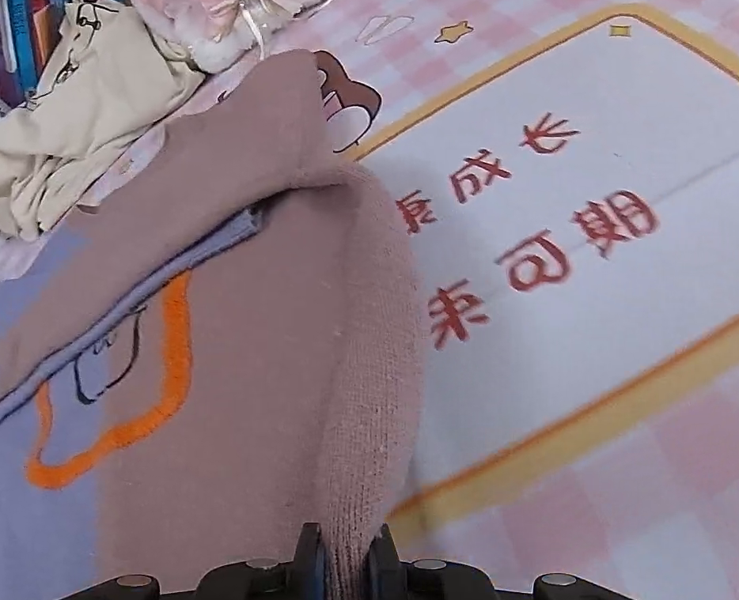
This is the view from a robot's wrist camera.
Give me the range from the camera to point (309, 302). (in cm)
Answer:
around 22.5 cm
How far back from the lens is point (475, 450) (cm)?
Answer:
around 18.2 cm
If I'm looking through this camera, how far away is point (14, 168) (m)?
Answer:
around 0.552 m
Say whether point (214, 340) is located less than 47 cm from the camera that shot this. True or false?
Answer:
true
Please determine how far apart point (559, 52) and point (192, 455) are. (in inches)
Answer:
around 10.4 in
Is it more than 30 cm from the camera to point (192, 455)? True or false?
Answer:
false
